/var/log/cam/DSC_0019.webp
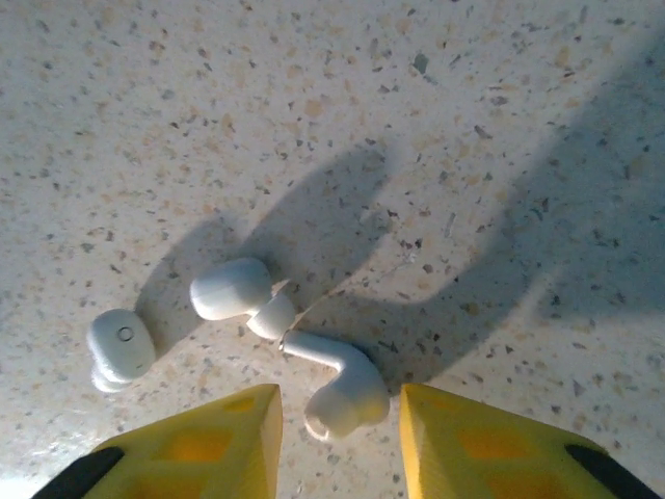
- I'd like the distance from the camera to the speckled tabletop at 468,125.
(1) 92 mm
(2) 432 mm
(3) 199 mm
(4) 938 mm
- 1
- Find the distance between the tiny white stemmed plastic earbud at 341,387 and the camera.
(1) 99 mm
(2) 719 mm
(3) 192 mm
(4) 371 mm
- 1
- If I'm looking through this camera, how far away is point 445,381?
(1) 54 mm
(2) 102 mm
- 2
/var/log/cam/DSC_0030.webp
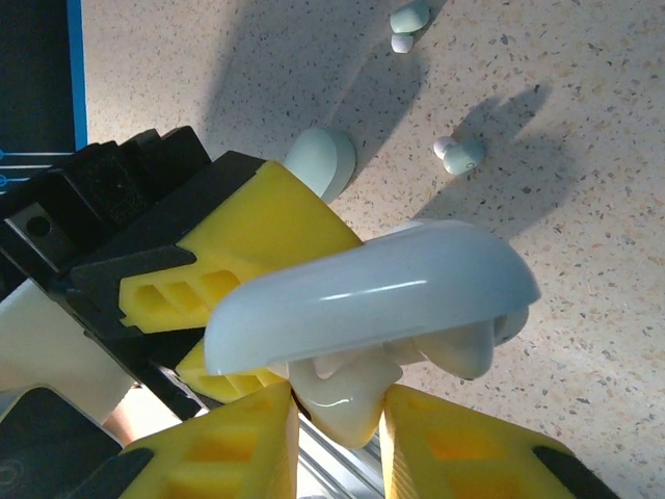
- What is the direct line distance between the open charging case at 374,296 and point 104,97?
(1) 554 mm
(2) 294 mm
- 1
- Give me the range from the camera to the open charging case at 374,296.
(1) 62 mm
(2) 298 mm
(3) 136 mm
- 1
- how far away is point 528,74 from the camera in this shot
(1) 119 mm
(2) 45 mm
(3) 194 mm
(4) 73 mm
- 3
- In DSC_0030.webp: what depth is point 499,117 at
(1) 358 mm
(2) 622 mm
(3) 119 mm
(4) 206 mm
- 4
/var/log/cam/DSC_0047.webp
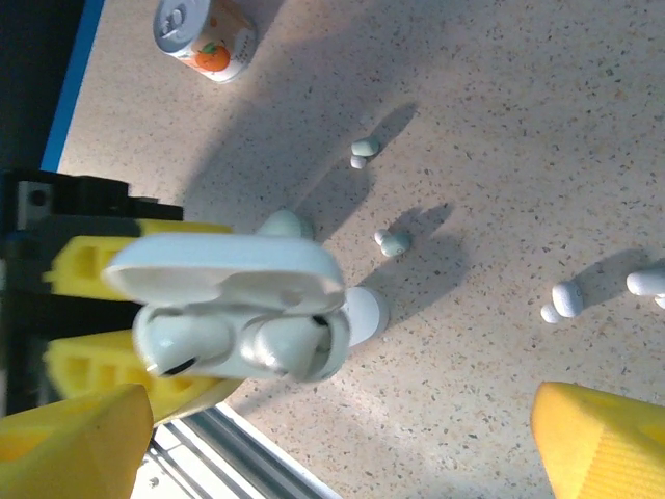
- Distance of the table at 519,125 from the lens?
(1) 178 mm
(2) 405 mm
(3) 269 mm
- 3
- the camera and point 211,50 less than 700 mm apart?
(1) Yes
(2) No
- 1
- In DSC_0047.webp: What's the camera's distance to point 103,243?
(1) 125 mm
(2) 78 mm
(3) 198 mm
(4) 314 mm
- 1
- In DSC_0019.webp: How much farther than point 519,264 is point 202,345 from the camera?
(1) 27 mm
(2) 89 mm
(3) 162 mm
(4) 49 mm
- 1
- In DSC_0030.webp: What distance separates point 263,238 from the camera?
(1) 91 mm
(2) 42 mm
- 1
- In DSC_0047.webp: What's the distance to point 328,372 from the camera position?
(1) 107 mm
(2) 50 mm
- 1
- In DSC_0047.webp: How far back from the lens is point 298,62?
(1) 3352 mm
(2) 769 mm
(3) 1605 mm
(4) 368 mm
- 4
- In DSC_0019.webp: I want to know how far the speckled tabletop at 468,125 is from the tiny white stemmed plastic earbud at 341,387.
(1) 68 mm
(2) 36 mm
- 1
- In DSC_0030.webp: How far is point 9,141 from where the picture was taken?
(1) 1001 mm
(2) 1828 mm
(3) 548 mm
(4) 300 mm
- 3
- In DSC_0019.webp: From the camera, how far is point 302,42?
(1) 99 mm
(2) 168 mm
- 1
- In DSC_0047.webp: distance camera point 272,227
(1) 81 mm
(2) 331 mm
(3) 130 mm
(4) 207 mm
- 2
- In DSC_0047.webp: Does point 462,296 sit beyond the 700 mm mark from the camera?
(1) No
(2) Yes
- 1
